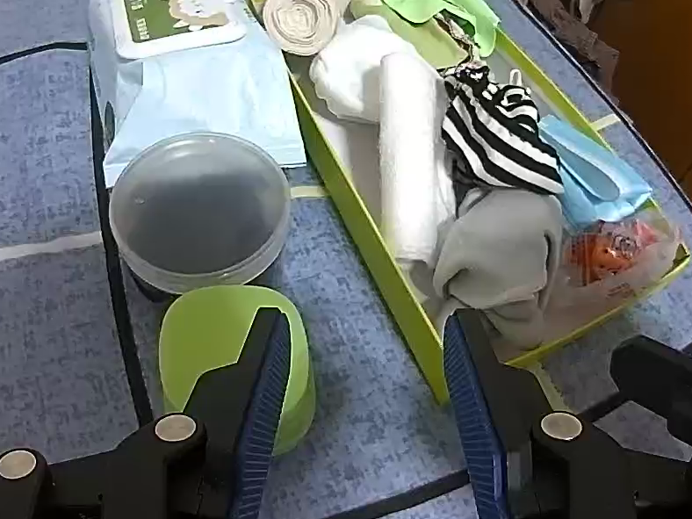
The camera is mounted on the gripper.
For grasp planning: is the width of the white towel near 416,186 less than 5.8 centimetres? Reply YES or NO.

YES.

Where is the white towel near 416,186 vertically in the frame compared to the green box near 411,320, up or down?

up

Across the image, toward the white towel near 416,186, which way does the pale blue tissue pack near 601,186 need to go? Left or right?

left

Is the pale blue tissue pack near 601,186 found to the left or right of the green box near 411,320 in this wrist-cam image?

right

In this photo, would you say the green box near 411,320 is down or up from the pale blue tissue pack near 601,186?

down

